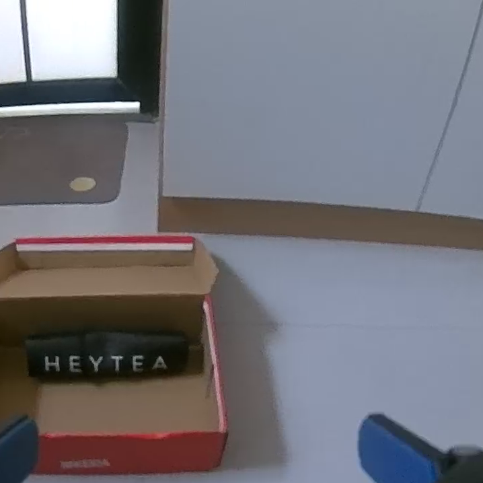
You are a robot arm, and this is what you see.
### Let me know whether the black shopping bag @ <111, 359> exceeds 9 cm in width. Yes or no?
no

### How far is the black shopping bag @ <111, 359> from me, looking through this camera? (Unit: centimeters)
Depth: 63.0 cm.

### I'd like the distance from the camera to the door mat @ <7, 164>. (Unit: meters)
Roughly 1.029 m from the viewpoint.

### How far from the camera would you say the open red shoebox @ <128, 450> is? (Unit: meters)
The open red shoebox @ <128, 450> sits about 0.520 m away.

